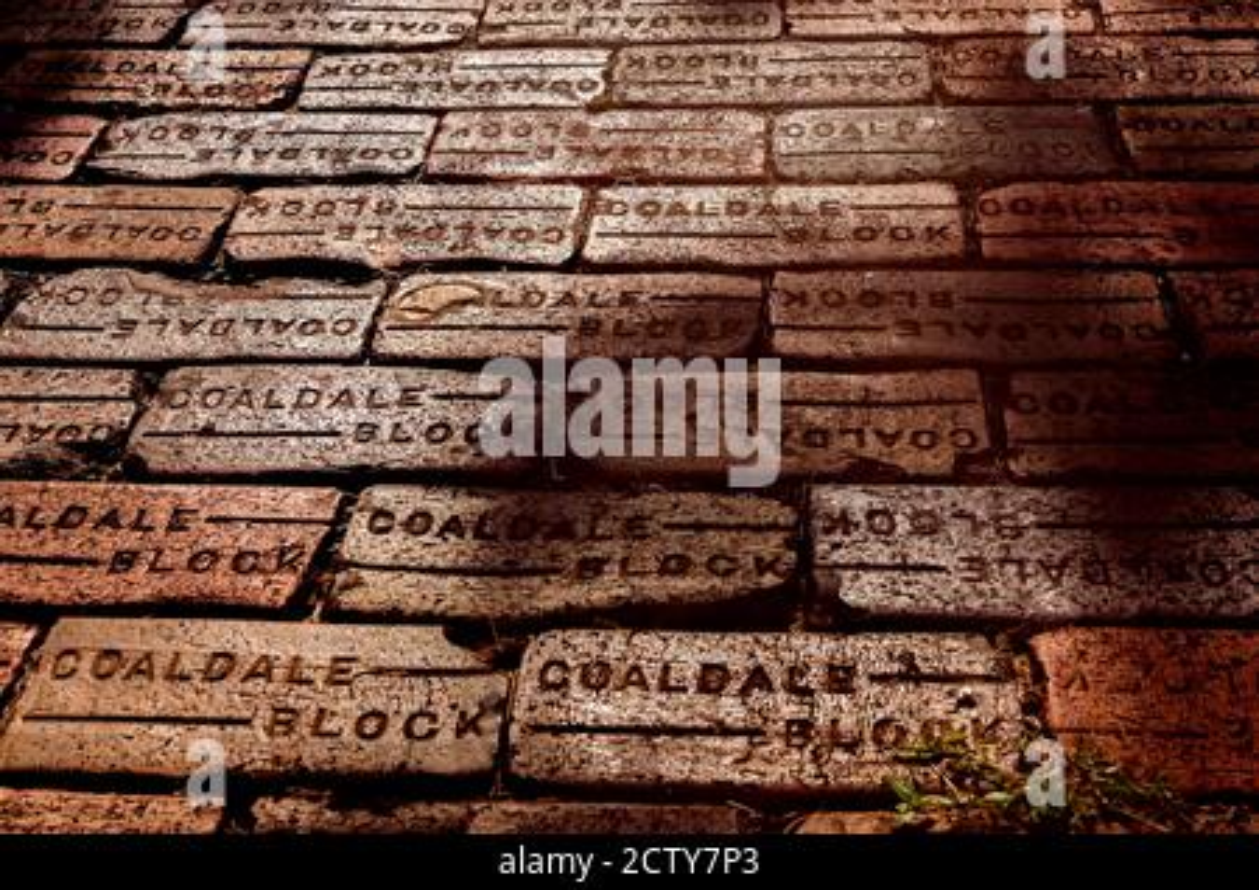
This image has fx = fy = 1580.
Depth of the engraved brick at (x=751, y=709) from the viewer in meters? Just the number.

0.676

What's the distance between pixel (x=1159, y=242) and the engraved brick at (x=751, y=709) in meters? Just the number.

0.379

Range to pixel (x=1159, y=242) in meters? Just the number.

0.867

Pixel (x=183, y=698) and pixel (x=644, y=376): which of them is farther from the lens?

pixel (x=644, y=376)

